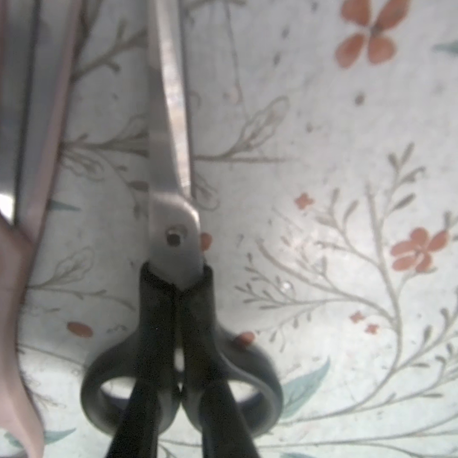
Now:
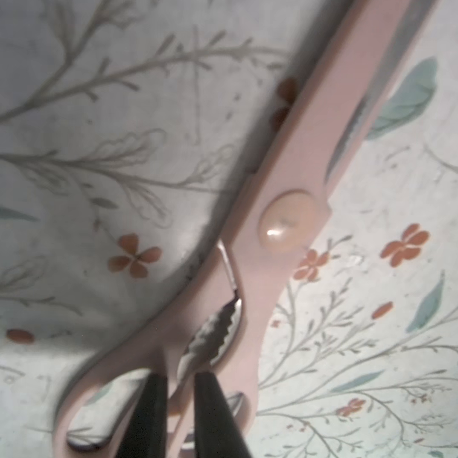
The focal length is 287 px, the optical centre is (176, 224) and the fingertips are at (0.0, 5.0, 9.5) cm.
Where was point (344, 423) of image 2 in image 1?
out of view
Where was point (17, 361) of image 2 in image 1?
[80, 354]
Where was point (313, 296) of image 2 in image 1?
[427, 293]
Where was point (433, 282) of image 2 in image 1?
out of view
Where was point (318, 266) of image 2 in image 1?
[431, 252]
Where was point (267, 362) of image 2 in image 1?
[365, 378]
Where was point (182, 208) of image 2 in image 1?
[229, 185]
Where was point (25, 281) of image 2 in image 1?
[76, 274]
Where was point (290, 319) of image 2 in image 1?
[393, 323]
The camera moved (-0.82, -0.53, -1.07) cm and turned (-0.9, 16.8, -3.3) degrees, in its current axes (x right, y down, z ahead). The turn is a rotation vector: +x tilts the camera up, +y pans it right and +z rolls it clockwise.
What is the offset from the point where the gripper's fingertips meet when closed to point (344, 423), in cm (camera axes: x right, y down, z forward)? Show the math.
Match in image 1: out of view, so can't triangulate
Depth by eye ≈ 15.4 cm
Right of the camera ≈ 9.0 cm
Down from the camera ≈ 10.0 cm
From the fingertips = (right, down, depth) - fingertips = (9.0, 10.0, 15.4) - (0.0, 5.0, 9.5) = (9.0, 5.0, 5.9) cm
Between the fingers? no
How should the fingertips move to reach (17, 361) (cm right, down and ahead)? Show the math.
Match in image 1: (80, 354)
Lens distortion: small
Corrected for the turn = (80, 354) rotated by (0.9, -16.8, 3.3) degrees = (-35, 360)
Parallax in x = -35 - 17 = -52 px
Pixels from centre = -35 - 176 = -211 px
Depth = (focal length * move right - pixels from centre * move ahead) / parallax = (287 * (-0.82) - (-211) * (-1.07)) / (-52) = (-235.34 - 225.77) / (-52) = -461.11 / (-52) = 8.9 cm
Right of the camera ≈ -4.9 cm
Down from the camera ≈ 4.0 cm
From the fingertips = (right, down, depth) - fingertips = (-4.9, 4.0, 8.9) - (0.0, 5.0, 9.5) = (-4.9, -1.0, -0.6) cm
Between the fingers? maybe
